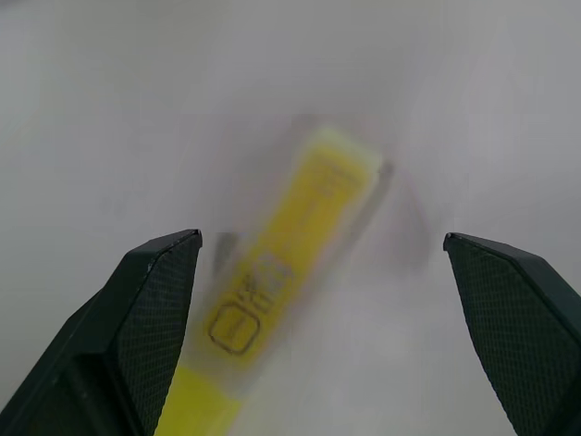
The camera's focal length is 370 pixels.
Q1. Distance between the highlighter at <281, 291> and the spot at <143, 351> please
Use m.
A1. 0.047 metres

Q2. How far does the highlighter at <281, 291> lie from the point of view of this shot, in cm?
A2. 10.5 centimetres

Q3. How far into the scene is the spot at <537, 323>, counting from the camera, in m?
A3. 0.065 metres

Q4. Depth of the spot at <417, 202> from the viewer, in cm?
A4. 11.3 centimetres

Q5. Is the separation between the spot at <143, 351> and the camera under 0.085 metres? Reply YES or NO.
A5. YES

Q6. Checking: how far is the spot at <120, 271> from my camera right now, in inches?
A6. 2.7 inches

